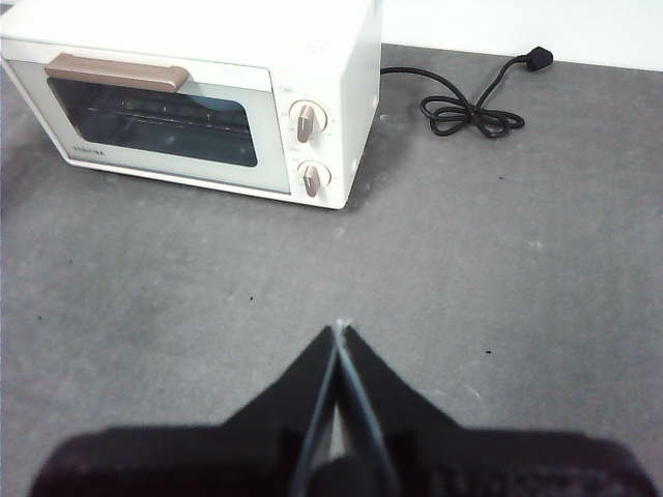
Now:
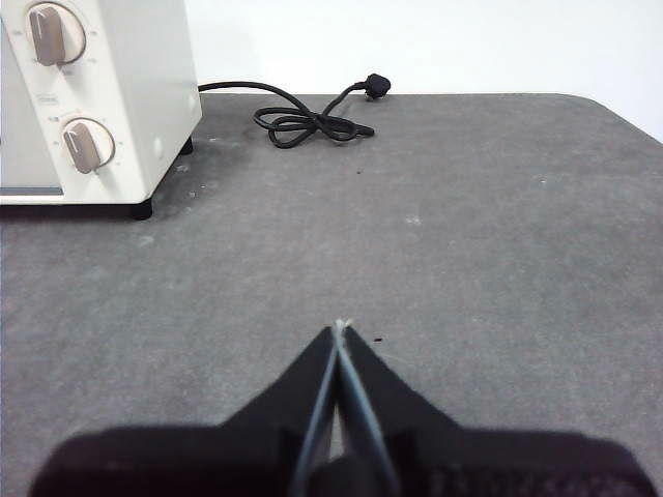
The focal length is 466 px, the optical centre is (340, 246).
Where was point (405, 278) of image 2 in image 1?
[517, 302]
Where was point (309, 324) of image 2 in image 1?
[445, 330]
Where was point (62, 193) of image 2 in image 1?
[291, 194]
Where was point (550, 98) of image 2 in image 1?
out of view
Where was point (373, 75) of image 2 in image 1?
[537, 48]
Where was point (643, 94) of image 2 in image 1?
out of view
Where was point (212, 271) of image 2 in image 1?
[384, 270]
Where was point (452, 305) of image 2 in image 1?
[545, 334]
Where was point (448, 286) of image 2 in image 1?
[547, 316]
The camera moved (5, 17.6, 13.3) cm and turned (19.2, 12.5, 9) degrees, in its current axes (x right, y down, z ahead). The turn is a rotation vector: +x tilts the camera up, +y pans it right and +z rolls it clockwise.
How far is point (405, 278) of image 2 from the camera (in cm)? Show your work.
Same point in image 1: (517, 302)
Lens distortion: small
Without the rotation = (517, 302) rotated by (-19.2, -12.5, -9) degrees = (437, 442)
Parallax in y = 442 − 278 = 164 px
Pixels from centre = 442 − 246 = 196 px
Depth = (focal length × move down − pixels from centre × move ahead) / parallax = (466 × 17.6 − 196 × 13.3) / 164 = (8201.6 − 2606.8) / 164 = 5594.8 / 164 = 34.1 cm
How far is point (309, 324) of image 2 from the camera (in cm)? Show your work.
Same point in image 1: (445, 330)
Lens distortion: small
Without the rotation = (445, 330) rotated by (-19.2, -12.5, -9) degrees = (373, 491)
Parallax in y = 491 − 324 = 167 px
Pixels from centre = 491 − 246 = 245 px
Depth = (focal length × move down − pixels from centre × move ahead) / parallax = (466 × 17.6 − 245 × 13.3) / 167 = (8201.6 − 3258.5) / 167 = 4943.1 / 167 = 29.6 cm
